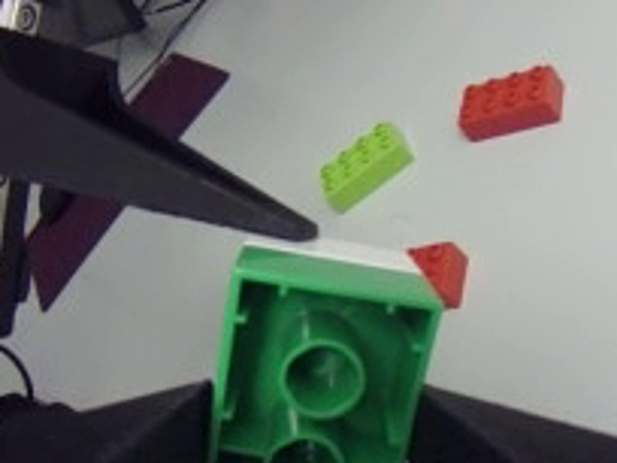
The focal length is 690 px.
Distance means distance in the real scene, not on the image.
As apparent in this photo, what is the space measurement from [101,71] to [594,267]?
24.8cm

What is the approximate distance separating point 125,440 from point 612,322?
0.900 ft

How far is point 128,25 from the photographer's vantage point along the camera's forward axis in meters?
0.947

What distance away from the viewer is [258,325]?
107mm

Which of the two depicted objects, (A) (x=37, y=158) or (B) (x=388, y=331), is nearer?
(B) (x=388, y=331)

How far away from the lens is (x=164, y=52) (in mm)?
1013

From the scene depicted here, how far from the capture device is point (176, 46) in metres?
0.989

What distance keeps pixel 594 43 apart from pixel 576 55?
0.014 m

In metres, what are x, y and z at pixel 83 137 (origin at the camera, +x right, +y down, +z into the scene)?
(-0.044, -0.018, 0.130)

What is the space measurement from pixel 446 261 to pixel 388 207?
0.317ft

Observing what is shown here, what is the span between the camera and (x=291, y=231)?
0.130 m

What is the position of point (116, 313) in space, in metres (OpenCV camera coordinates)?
(-0.181, 0.077, 0.631)

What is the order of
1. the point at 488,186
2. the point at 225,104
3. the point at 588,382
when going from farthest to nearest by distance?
the point at 225,104
the point at 488,186
the point at 588,382

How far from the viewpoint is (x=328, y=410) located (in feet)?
0.318

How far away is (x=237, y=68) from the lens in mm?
766

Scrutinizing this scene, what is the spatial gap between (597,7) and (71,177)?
0.393m

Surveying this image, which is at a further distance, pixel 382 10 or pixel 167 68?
pixel 167 68

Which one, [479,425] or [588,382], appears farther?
[588,382]

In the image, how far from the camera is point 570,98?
38.7 centimetres

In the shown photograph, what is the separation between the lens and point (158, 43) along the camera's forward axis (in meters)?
1.058

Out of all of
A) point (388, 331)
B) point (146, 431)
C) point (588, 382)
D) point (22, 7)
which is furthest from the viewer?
point (588, 382)

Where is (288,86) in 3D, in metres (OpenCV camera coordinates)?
(-0.019, -0.139, 0.651)

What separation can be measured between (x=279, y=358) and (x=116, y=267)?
614 millimetres
